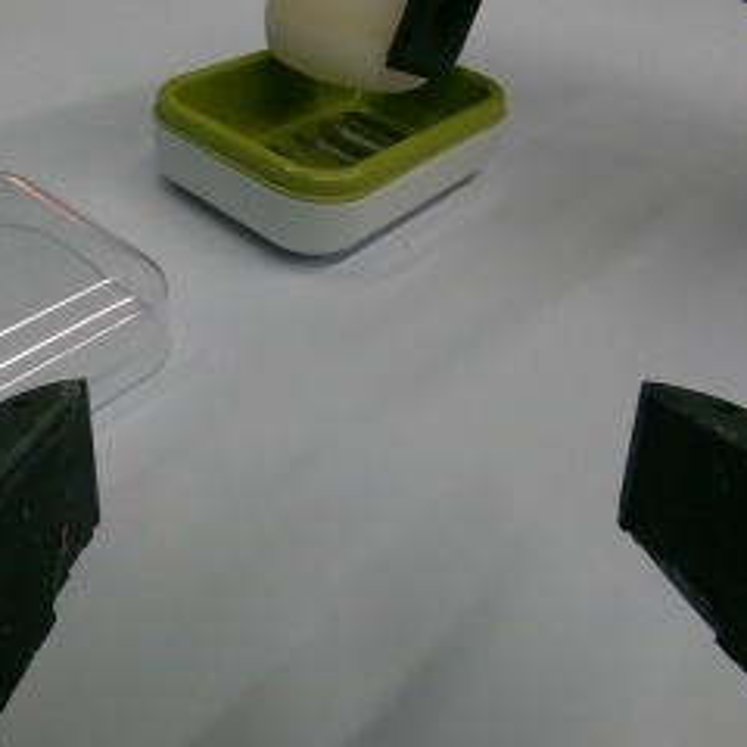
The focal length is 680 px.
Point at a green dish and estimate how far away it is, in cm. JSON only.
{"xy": [319, 138], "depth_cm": 29.4}
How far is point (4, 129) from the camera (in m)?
0.291
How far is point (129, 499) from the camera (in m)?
0.173
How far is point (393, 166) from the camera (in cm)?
23.6
